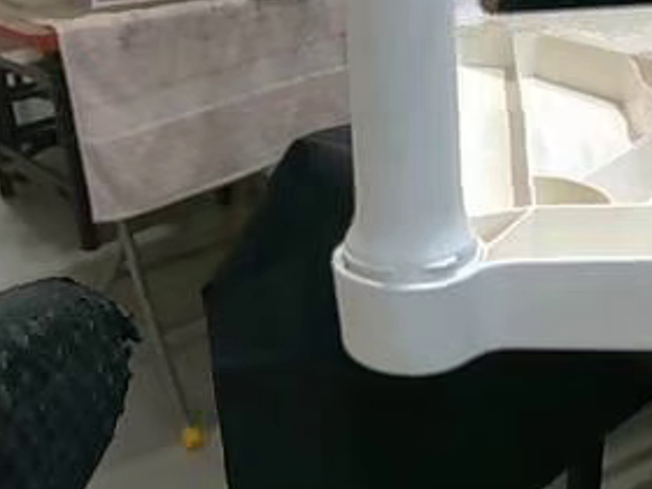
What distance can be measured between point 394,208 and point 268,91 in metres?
0.852

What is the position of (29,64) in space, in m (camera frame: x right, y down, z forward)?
(-0.330, -0.202, 1.068)

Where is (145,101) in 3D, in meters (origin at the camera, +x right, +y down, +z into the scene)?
(-0.199, -0.160, 1.064)

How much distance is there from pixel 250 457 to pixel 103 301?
63.3cm

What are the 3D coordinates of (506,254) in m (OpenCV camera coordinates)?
(0.065, 0.003, 0.341)

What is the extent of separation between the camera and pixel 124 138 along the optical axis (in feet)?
3.486

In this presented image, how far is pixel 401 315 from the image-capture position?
333 mm

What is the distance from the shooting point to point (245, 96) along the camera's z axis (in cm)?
113.8

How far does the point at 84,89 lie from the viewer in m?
1.019

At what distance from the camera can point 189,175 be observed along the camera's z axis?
1.125 metres

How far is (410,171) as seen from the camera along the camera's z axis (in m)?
0.320

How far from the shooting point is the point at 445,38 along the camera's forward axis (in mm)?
312

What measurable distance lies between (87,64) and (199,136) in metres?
0.161

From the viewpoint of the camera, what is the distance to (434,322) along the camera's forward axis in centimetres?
33.3

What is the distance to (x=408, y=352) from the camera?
337 mm
